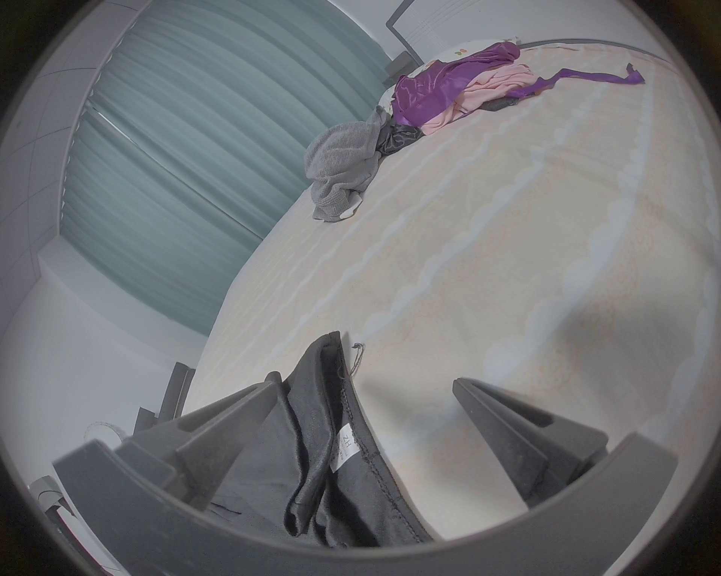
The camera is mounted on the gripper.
(1) What's the camera depth reading for pixel (368, 199)? [centimetres] Reply in plain English.
Solution: From where the picture was taken, pixel (368, 199) is about 28.3 centimetres away.
(2) How far away does pixel (487, 171) sit from the point where this was shot? [centimetres] Reply in plain English.
Solution: Pixel (487, 171) appears at a camera distance of 14.1 centimetres.
(3) How far does pixel (224, 436) lie from the point of view of this shot? [centimetres] Reply in plain English.
Solution: Relative to the camera, pixel (224, 436) sits at a depth of 4.9 centimetres.
(4) How distant is pixel (487, 171) from pixel (363, 159)? [centimetres] Reply in plain English.
Solution: A string stretched from pixel (363, 159) to pixel (487, 171) would measure 26.2 centimetres.
(5) Given pixel (363, 159) and pixel (409, 220), return the one closer to the camera. Reply in plain English.
Solution: Weighing pixel (363, 159) against pixel (409, 220) for camera distance, the nearer is pixel (409, 220).
(6) Compute the depth of pixel (312, 248) in camera coordinates. [centimetres] Reply in plain English.
Solution: Seen from the camera, pixel (312, 248) lies at a depth of 33.4 centimetres.
(7) What's the 3D distance pixel (443, 344) to pixel (312, 248)? [centimetres] Reply in plain English.
Solution: The Euclidean distance from pixel (443, 344) to pixel (312, 248) measures 28.5 centimetres.
